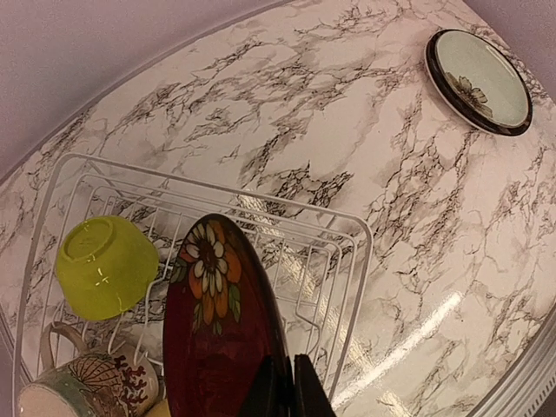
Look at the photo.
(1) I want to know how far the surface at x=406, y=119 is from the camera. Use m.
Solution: 0.385
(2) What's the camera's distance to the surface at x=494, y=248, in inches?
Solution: 13.7
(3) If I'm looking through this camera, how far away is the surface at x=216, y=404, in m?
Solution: 0.125
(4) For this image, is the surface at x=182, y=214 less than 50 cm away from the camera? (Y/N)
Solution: Y.
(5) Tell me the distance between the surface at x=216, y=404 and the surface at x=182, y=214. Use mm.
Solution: 252
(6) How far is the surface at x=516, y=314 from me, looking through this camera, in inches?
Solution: 12.9
